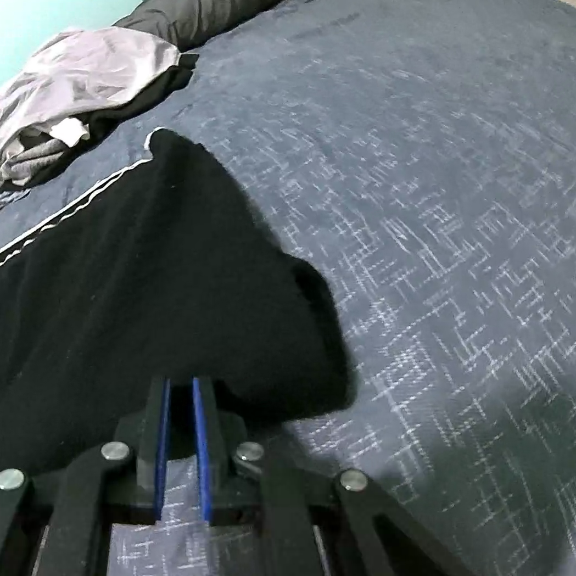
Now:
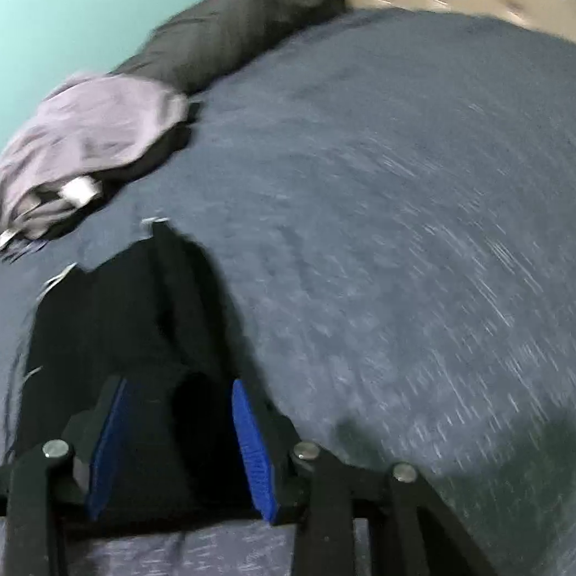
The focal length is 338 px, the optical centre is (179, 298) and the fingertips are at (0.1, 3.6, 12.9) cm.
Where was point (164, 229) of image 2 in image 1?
[165, 135]
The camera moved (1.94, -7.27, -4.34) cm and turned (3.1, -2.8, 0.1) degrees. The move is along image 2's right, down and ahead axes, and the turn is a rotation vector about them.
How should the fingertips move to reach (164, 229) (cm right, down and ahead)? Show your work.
Match in image 1: (165, 135)
Lens distortion: too large to triangulate
Depth ≈ 35.2 cm
Right of the camera = (x − centre x) × depth ÷ focal length = (164 − 179) × 35.2 ÷ 338 = -1.6 cm
Down from the camera = (y − centre y) × depth ÷ focal length = (229 − 298) × 35.2 ÷ 338 = -7.2 cm
From the fingertips = (right, down, depth) − fingertips = (-1.6, -7.2, 35.2) − (0.1, 3.6, 12.9) = (-1.7, -10.8, 22.3) cm
Is that point where the fingertips would close? no
